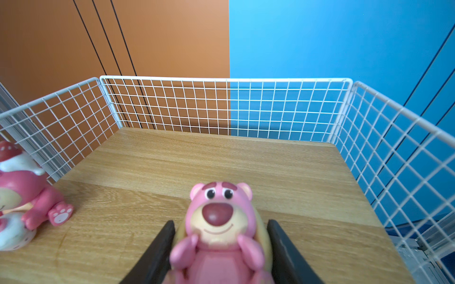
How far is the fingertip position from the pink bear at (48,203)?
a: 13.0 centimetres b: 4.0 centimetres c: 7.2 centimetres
a
